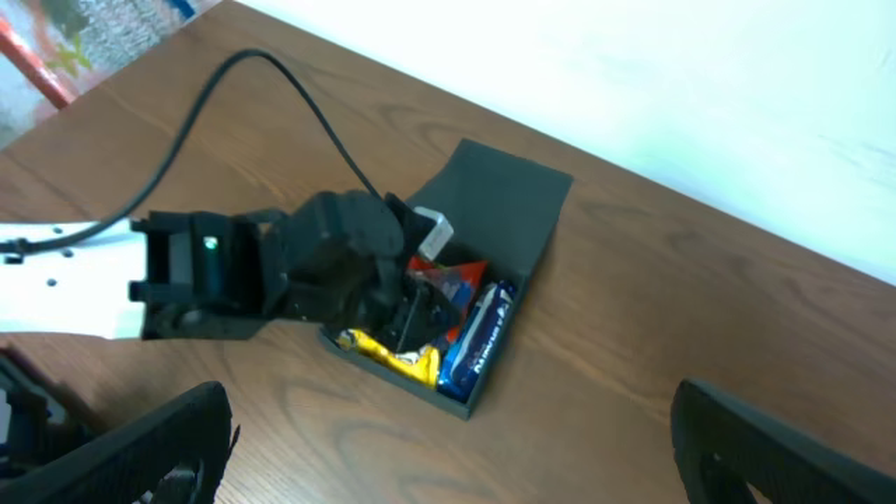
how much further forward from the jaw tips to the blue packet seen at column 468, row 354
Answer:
about 14.1 inches
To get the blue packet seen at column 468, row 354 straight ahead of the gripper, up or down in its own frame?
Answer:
down
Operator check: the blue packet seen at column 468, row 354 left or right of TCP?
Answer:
right
